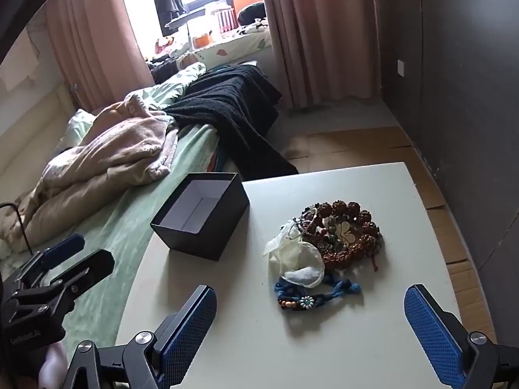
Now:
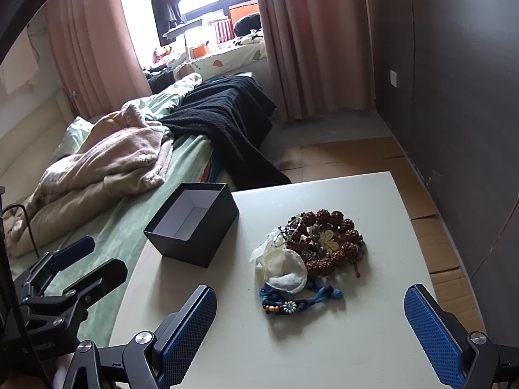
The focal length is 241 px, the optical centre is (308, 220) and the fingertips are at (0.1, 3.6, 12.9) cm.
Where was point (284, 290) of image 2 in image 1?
[301, 285]
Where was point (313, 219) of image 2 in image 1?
[329, 210]
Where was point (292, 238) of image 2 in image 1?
[308, 230]
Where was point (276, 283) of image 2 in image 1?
[292, 277]
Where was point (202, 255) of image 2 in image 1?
[212, 248]
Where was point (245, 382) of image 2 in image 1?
[260, 381]
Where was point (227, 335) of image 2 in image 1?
[240, 332]
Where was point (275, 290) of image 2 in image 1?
[291, 284]
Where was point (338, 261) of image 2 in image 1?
[356, 254]
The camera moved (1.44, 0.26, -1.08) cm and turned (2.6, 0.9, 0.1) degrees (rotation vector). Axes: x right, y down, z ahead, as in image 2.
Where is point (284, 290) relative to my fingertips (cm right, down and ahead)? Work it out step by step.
In image 1: (301, 285)
Lens distortion: small
With the camera's turn undone = (301, 285) rotated by (-2.6, -0.9, -0.1) degrees = (297, 297)
Shift in x = 297 − 284 = 13 px
Pixels from centre = 297 − 308 = -11 px
Depth = (focal length × move right − pixels from centre × move ahead) ÷ shift = (241 × 1.44 − (-11) × (-1.08)) ÷ 13 = (347.04 − 11.88) ÷ 13 = 335.16 ÷ 13 = 25.8 cm
Right of the camera ≈ -2.6 cm
Down from the camera ≈ 7.7 cm
Offset = (right, down, depth) − fingertips = (-2.6, 7.7, 25.8) − (0.1, 3.6, 12.9) = (-2.7, 4.1, 12.9) cm
Between the fingers? no
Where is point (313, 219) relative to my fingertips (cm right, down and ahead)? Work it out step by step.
In image 1: (329, 210)
Lens distortion: small
With the camera's turn undone = (329, 210) rotated by (-2.6, -0.9, -0.1) degrees = (325, 221)
Shift in x = 325 − 313 = 12 px
Pixels from centre = 325 − 308 = 17 px
Depth = (focal length × move right − pixels from centre × move ahead) ÷ shift = (241 × 1.44 − 17 × (-1.08)) ÷ 12 = (347.04 − (-18.36)) ÷ 12 = 365.4 ÷ 12 = 30.4 cm
Right of the camera = (x − centre x) × depth ÷ focal length = (313 − 308) × 30.4 ÷ 241 = 0.6 cm
Down from the camera = (y − centre y) × depth ÷ focal length = (219 − 220) × 30.4 ÷ 241 = -0.1 cm
Offset = (right, down, depth) − fingertips = (0.6, -0.1, 30.4) − (0.1, 3.6, 12.9) = (0.5, -3.7, 17.5) cm
Between the fingers? no
